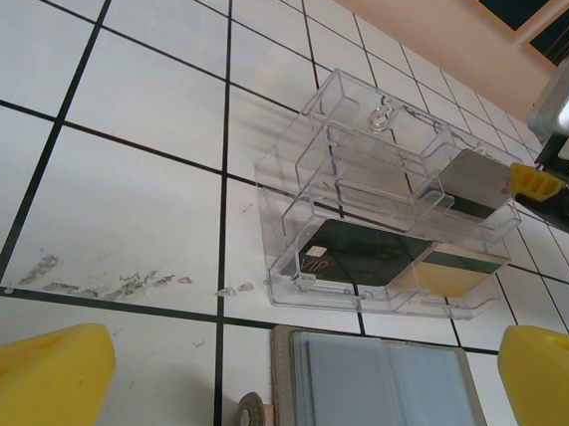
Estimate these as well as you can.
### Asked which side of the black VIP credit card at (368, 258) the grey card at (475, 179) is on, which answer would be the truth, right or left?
right

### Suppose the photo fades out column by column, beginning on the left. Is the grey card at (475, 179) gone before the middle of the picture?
no

